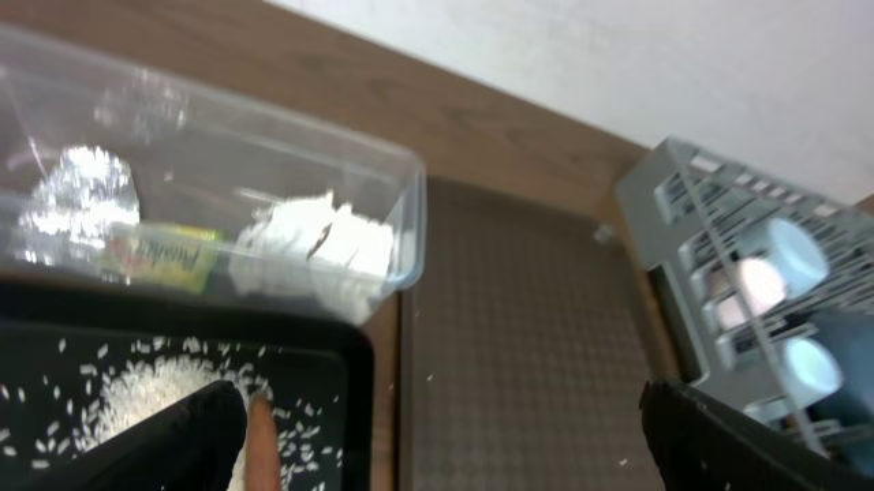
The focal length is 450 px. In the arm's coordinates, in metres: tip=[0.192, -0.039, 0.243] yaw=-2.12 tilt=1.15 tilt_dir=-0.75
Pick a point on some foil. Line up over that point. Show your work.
Foil: at (74, 195)
Spot straight below the gripper: below the image
Error right in the image ≈ -0.191 m
Error up in the image ≈ 0.195 m
Image right, in the arm's axes = (cos(yaw), sin(yaw)) = (cos(-2.12), sin(-2.12)) = (-0.522, -0.853)
Image up, in the arm's axes = (-sin(yaw), cos(yaw)) = (0.853, -0.522)
Move = error right × image right + error up × image up = -0.191 × (-0.522, -0.853) + 0.195 × (0.853, -0.522) = (0.266, 0.061) m
Goal = tip + move = (0.192, -0.039) + (0.266, 0.061) = (0.458, 0.022) m
Length of the move = √(0.266² + 0.061²) = 0.273 m
Lined up before the move (within 0.02 m)? 0.273 ≥ 0.02, so no
